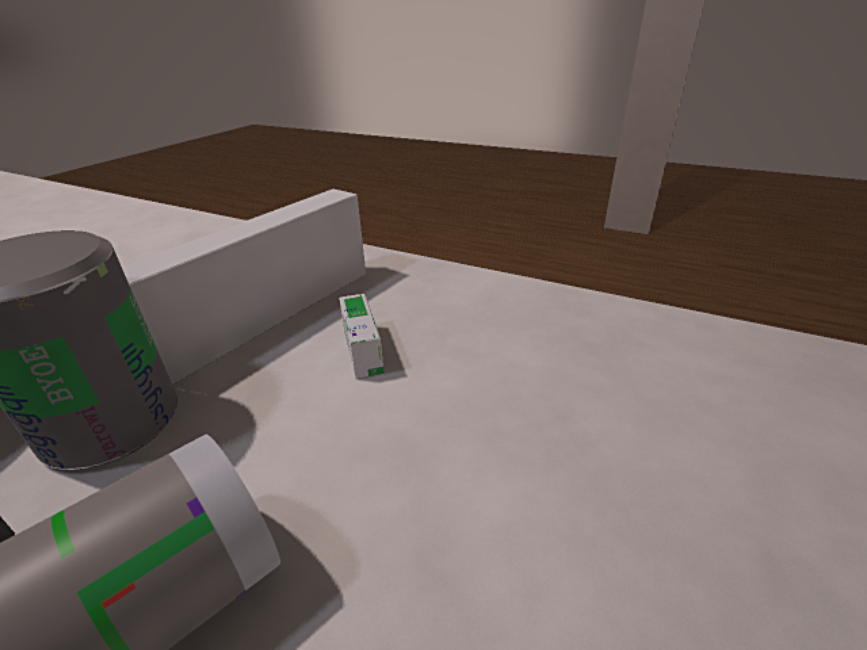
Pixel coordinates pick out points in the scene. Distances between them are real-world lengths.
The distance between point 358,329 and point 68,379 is 152 millimeters.
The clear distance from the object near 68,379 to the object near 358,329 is 109 millimeters.
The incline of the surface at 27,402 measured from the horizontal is 90 degrees.
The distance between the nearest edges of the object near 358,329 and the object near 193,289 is 49 millimeters.
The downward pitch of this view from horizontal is 33 degrees.
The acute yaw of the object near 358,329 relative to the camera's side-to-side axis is 74 degrees.
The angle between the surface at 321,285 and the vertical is 0 degrees.
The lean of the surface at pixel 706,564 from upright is 90 degrees.
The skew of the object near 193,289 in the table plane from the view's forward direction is 37 degrees.
